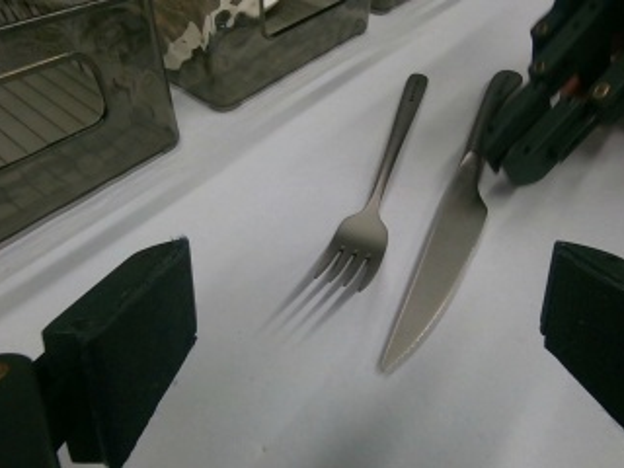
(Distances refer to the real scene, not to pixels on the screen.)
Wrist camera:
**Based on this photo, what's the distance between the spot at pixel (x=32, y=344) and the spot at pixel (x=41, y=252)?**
Approximately 4.3 cm

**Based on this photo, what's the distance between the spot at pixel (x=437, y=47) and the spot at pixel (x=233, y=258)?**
Approximately 23.1 cm

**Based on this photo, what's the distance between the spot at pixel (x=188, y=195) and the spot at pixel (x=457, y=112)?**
Approximately 16.7 cm

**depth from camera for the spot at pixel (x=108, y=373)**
Approximately 6.7 cm

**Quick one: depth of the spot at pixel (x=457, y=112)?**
Approximately 25.6 cm

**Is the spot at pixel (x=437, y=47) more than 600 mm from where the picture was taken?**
No

